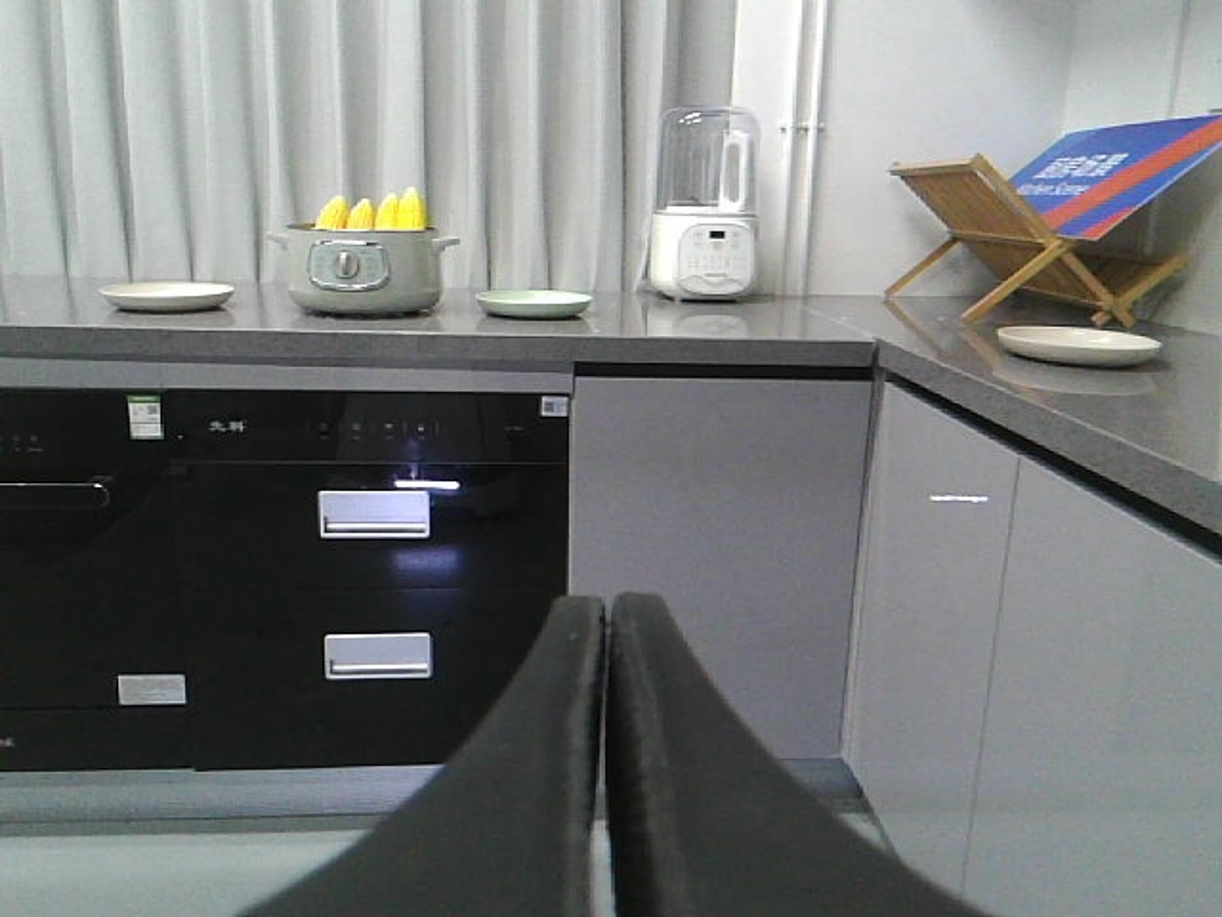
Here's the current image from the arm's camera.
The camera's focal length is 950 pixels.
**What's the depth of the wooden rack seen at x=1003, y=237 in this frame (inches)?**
68.2 in.

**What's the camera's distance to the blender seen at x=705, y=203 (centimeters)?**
189.5 cm.

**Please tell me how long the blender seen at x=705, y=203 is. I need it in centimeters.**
37.3 cm.

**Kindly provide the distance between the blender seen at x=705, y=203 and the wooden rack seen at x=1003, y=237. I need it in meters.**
0.557 m.

